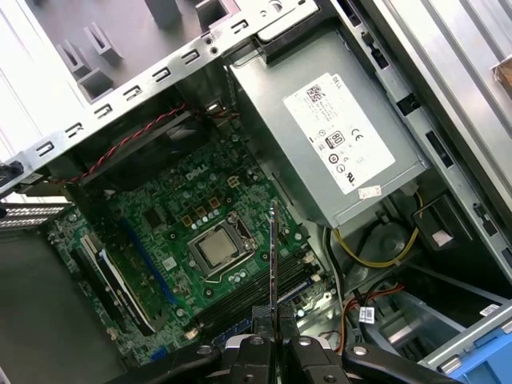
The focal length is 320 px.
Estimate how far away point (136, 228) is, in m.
0.357
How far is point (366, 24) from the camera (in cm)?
20.9
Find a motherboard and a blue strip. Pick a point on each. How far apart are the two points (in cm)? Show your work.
Motherboard: at (168, 258), depth ~ 35.5 cm
Blue strip: at (123, 222), depth ~ 35.3 cm
Offset across the image ~ 6.4 cm
Depth offset = 35.5 - 35.3 = 0.2 cm
Total distance = sqrt(offset across the image**2 + depth offset**2) = sqrt(6.4**2 + 0.2**2) = 6.4 cm
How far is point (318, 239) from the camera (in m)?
0.363
